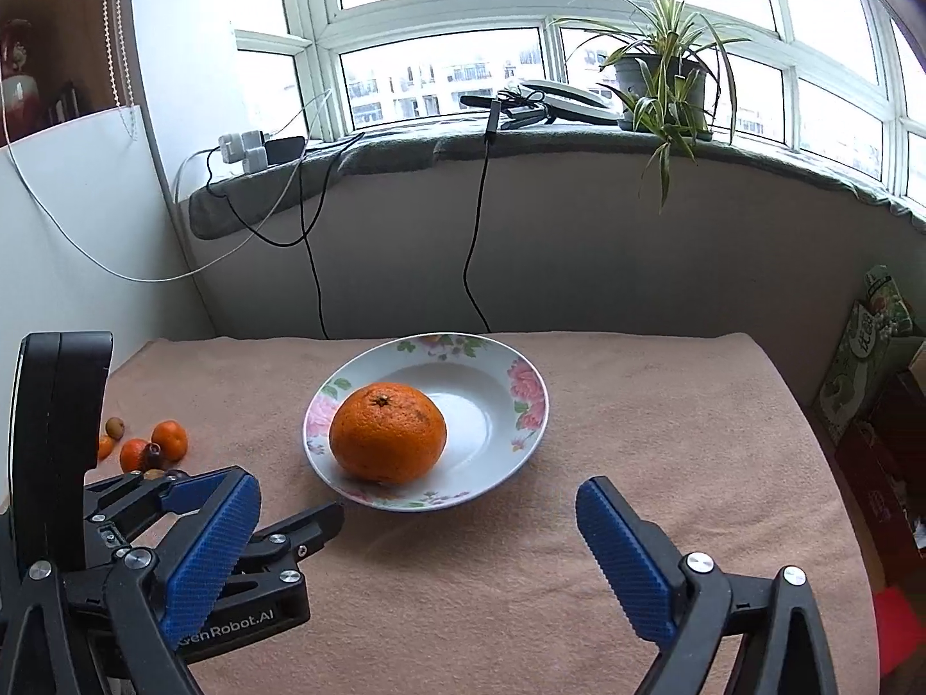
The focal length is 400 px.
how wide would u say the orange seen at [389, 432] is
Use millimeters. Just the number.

74

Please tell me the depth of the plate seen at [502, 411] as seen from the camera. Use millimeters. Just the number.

285

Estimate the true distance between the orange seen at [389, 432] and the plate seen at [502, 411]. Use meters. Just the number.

0.100

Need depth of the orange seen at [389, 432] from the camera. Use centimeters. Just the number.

22.3

